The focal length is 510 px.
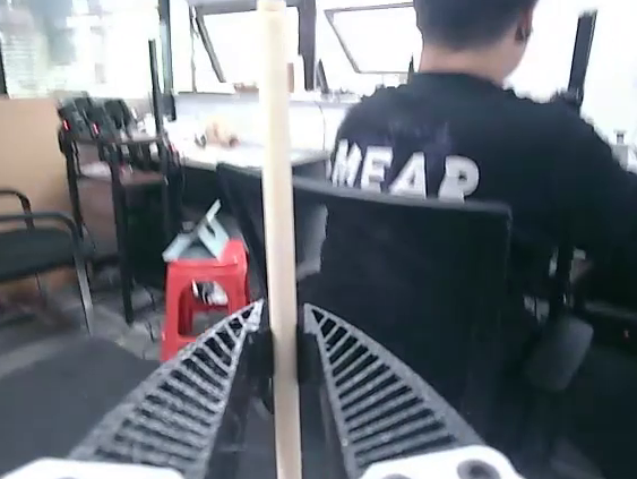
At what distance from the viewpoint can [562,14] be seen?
1836mm

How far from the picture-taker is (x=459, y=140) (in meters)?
0.681

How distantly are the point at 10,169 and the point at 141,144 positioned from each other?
57.9 centimetres

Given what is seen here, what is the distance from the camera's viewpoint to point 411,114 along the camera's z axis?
2.379 ft

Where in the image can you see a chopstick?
[278, 188]

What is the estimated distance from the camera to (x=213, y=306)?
2.065 m

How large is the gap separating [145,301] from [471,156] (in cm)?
201.2

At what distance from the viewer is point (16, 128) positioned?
6.990ft

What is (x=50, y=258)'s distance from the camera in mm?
1829

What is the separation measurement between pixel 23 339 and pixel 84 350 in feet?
5.530

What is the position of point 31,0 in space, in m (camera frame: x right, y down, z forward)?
(-1.475, -1.226, 2.603)

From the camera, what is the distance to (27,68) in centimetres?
266.1

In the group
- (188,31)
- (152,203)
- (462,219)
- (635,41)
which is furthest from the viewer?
(188,31)

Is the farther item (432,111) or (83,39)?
(83,39)

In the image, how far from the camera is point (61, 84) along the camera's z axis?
2.776 meters

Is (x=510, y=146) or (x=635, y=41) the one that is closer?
(x=510, y=146)

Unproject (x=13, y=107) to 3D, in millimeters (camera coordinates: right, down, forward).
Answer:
(-1262, -547, 2111)

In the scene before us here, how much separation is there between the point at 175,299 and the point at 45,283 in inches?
37.39
